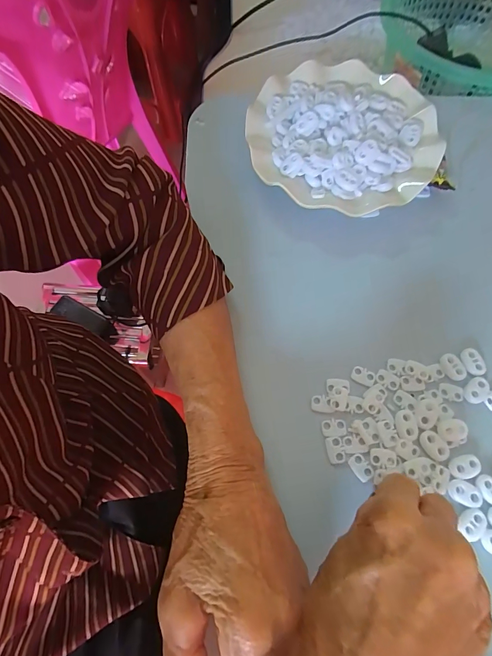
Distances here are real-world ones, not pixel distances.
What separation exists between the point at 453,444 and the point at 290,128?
304 millimetres

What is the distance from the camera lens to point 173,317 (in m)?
0.244

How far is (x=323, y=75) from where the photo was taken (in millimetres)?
350

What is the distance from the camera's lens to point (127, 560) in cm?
32.9

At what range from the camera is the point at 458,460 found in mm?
247

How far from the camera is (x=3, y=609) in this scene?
251 mm

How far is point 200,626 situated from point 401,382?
20.3 centimetres

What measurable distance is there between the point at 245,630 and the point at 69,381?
10.00 inches

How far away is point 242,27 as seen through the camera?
1.681 ft

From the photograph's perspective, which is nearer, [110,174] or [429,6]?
[110,174]

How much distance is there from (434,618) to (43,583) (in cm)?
26.3

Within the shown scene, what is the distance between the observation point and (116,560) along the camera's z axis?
1.083 ft

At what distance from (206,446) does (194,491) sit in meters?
0.025

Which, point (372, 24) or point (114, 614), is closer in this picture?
point (114, 614)

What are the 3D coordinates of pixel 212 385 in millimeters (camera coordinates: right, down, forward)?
(-22, 37, 229)

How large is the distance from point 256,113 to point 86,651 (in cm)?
51.4

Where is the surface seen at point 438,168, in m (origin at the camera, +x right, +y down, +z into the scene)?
(0.176, -0.145, 0.320)

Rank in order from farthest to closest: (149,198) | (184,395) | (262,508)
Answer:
(149,198) > (184,395) > (262,508)

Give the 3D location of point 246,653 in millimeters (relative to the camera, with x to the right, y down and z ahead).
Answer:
(0, 144, 154)

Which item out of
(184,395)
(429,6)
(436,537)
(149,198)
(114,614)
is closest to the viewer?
(436,537)

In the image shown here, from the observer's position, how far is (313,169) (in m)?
0.311

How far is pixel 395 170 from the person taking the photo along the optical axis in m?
0.323

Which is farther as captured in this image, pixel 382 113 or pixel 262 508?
pixel 382 113
